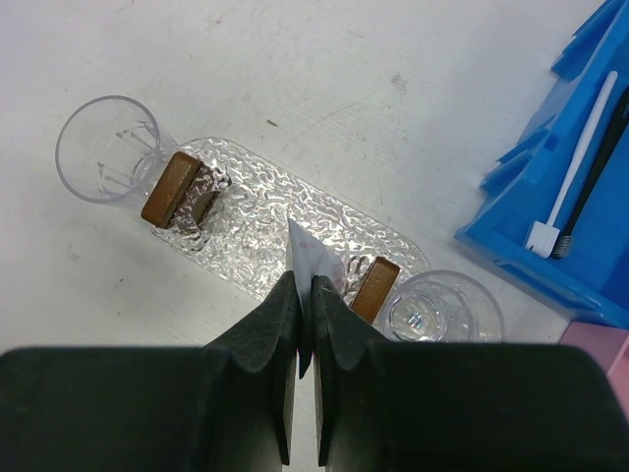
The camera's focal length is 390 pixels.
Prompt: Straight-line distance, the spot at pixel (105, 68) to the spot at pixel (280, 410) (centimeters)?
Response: Somewhere around 43.6 cm.

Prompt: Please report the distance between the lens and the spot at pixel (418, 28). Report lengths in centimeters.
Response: About 37.9 cm.

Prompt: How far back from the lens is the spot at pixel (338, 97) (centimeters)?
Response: The spot at pixel (338, 97) sits about 37.5 cm away.

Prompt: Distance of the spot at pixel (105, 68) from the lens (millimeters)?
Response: I'd say 393 mm.

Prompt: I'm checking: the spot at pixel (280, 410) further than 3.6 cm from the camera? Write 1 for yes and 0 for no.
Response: 1

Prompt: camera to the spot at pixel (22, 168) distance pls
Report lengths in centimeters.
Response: Around 38.7 cm.

